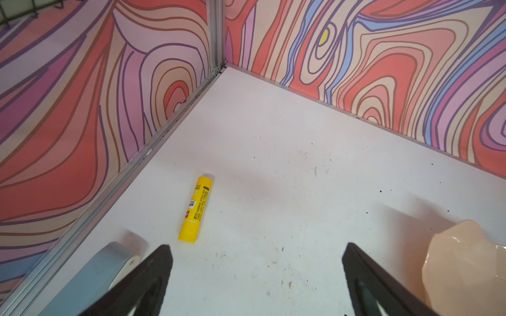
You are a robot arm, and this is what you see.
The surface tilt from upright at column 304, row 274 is 90°.
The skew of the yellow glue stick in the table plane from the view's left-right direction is 80°.
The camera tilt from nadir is 33°.
